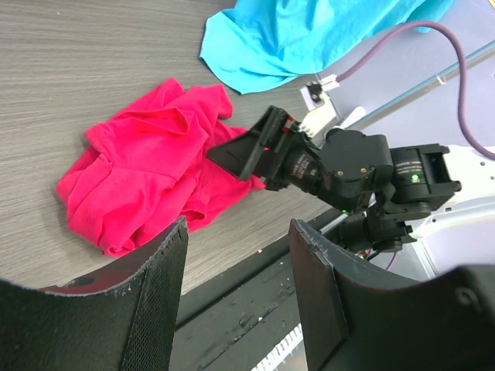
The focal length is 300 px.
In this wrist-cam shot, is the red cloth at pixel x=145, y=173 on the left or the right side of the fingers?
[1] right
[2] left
[2]
